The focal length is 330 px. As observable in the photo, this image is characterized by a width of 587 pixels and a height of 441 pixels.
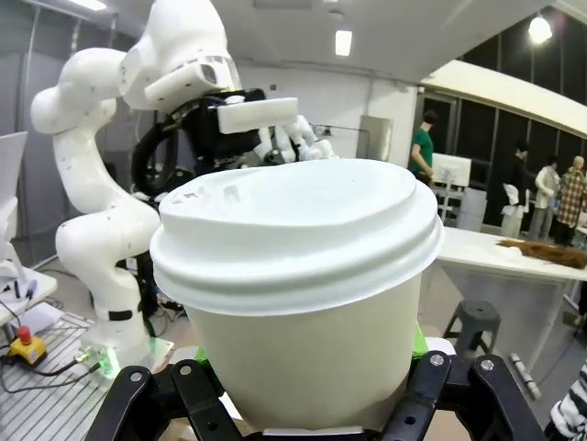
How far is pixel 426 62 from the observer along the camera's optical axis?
4.151 m

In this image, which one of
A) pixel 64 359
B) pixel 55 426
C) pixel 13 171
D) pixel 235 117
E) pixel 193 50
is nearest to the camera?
pixel 235 117

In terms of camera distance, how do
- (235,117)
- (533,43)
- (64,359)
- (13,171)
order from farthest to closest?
(533,43), (13,171), (64,359), (235,117)

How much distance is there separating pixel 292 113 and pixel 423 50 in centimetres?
434.1

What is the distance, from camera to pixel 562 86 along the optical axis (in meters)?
4.709

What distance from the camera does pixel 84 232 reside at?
55.1 cm

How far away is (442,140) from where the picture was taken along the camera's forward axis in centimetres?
573.1

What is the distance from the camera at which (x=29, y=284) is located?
75.8 cm

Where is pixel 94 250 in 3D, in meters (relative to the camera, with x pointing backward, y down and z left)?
(-0.567, 0.042, 0.385)

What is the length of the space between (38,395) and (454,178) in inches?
201.15

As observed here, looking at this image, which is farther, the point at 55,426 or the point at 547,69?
the point at 547,69

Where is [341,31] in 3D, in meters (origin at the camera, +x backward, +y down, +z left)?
(-3.521, -2.368, -0.577)

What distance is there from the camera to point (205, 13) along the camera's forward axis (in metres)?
0.347

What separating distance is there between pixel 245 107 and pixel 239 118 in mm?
13

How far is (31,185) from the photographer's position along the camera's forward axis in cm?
287.6

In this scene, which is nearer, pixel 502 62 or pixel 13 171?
pixel 13 171

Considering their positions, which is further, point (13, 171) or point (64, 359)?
point (13, 171)

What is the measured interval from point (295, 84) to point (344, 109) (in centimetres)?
103.8

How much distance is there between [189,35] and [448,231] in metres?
1.820

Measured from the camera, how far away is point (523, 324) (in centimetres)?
237.1

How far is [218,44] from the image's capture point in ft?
1.160

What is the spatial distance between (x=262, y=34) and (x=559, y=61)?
590.4cm

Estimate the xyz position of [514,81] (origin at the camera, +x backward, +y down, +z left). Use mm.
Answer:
(-4966, -2815, -4223)
